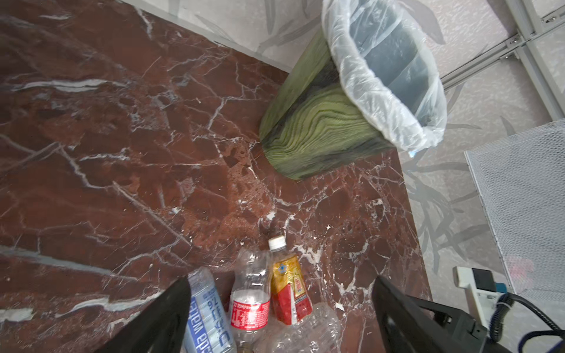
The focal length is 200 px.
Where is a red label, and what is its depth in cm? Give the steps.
Pixel: (250, 315)
Opposite edges: (231, 315), (268, 315)
Size in the image = 268 - 231 = 37 px
Physical size ≈ 5.4 cm
Depth = focal length · physical size / size in the image = 200 · 5.4 / 37 = 29.2 cm
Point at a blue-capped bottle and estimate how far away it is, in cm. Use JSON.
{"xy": [209, 337], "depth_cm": 25.1}
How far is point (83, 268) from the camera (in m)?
0.250
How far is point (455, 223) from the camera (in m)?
0.641
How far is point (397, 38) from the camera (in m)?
0.342
